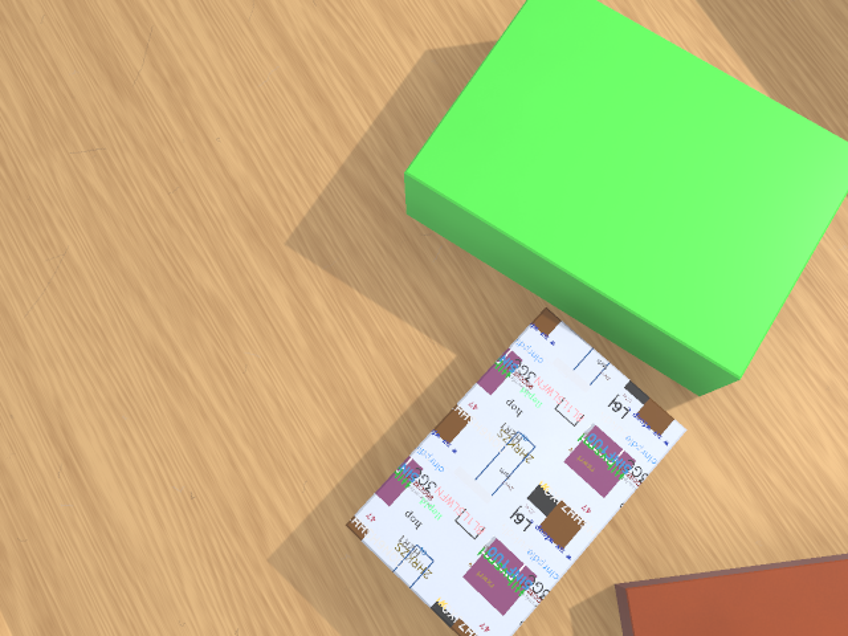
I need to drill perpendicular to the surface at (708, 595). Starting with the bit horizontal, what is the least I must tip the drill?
90 deg
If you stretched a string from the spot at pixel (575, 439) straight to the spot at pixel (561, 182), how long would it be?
9.8 cm
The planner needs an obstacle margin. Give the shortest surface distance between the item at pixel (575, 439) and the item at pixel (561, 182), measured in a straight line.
1.0 cm
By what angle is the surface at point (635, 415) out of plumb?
90 deg
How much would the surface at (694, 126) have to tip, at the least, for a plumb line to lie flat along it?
90 deg
